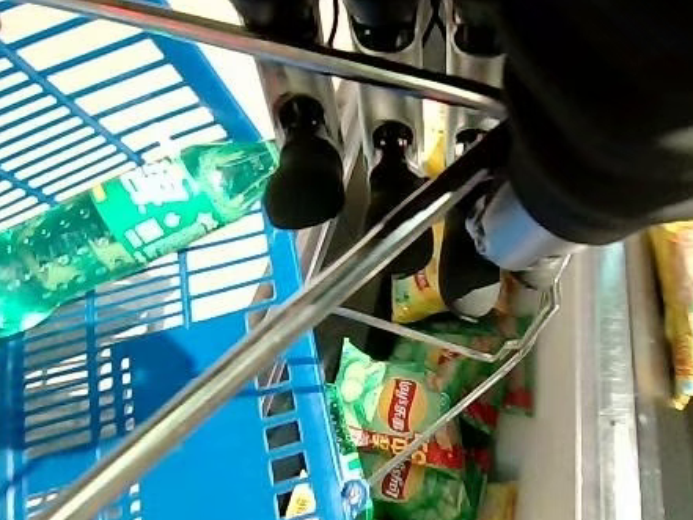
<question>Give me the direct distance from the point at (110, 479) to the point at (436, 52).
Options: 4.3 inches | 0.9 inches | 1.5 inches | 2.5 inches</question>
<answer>4.3 inches</answer>
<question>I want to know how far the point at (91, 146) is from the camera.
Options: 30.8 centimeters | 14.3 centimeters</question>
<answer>30.8 centimeters</answer>
